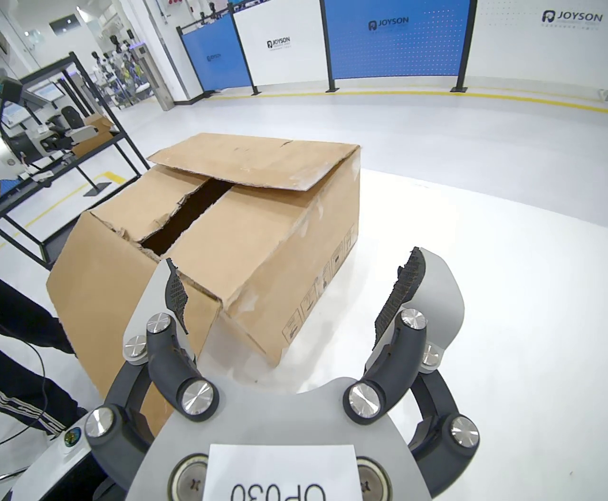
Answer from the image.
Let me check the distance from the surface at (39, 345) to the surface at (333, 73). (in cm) 346.2 centimetres.
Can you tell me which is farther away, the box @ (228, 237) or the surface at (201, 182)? The surface at (201, 182).
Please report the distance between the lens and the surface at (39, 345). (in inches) 33.3 inches.
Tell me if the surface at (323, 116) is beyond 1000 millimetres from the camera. Yes.
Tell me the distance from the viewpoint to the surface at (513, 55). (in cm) 163.6 centimetres.
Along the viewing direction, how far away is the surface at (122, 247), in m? 0.259 metres.
